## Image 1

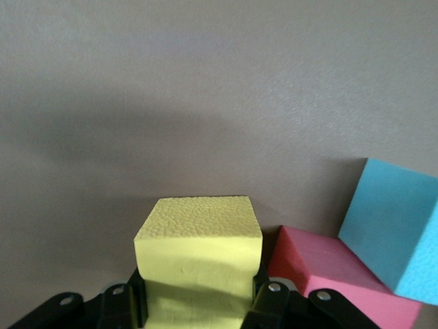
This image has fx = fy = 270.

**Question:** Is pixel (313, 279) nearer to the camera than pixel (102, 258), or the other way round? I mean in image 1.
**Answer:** pixel (313, 279)

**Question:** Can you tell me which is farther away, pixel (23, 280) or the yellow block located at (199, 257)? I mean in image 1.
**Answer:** pixel (23, 280)

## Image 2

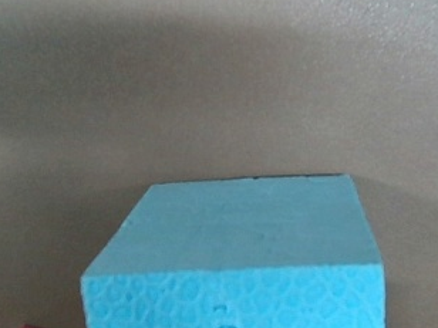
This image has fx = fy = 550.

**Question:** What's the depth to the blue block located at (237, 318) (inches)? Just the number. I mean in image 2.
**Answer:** 4.4

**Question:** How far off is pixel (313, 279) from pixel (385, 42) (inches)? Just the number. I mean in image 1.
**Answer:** 5.7

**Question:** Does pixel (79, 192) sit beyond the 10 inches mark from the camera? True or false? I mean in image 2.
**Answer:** false

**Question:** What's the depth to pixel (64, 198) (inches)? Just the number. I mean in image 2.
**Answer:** 6.7

